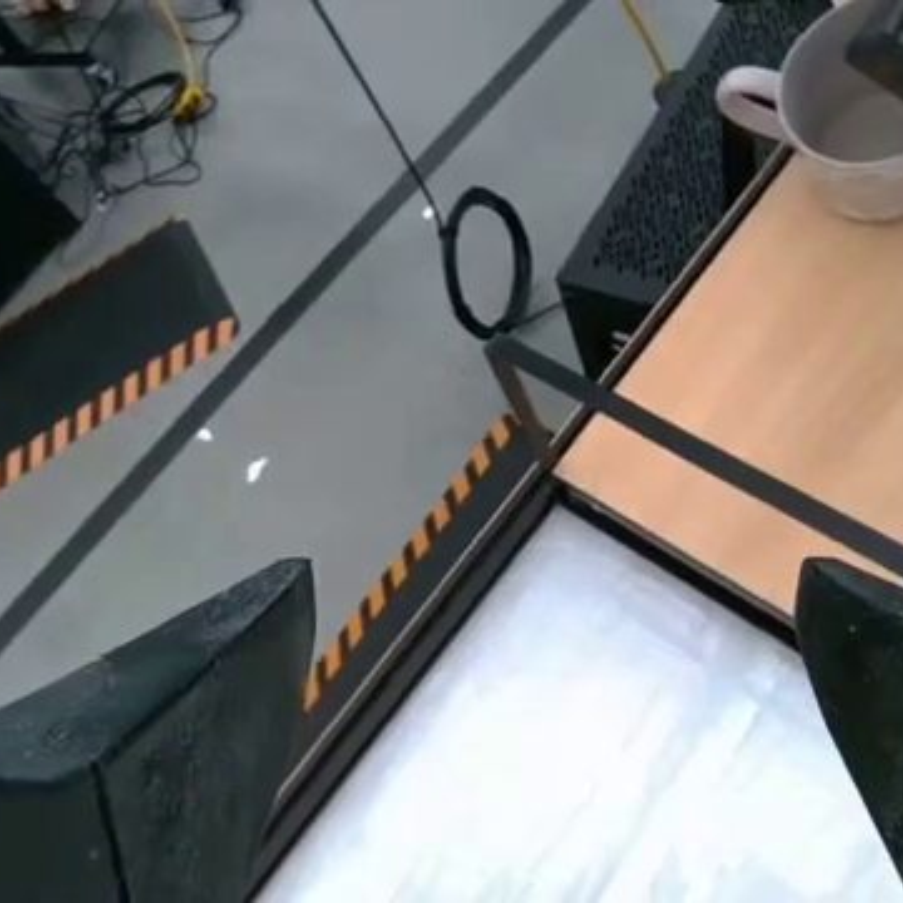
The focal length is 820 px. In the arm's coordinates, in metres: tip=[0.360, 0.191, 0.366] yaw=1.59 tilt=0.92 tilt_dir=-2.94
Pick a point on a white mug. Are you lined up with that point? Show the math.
White mug: pixel (886, 184)
Going straight down, the gripper lands at: (681, 857)
Error right in the image ≈ 0.160 m
Error up in the image ≈ 0.330 m
Image right, in the arm's axes = (cos(yaw), sin(yaw)) = (cos(1.59), sin(1.59)) = (-0.019, 1.000)
Image up, in the arm's axes = (-sin(yaw), cos(yaw)) = (-1.000, -0.019)
Move = error right × image right + error up × image up = 0.160 × (-0.019, 1.000) + 0.330 × (-1.000, -0.019) = (-0.333, 0.154) m
Target = tip + move = (0.360, 0.191) + (-0.333, 0.154) = (0.027, 0.345) m
Length of the move = √((-0.333)² + 0.154²) = 0.367 m
Lined up (within 0.02 m)? 0.367 ≥ 0.02, so no
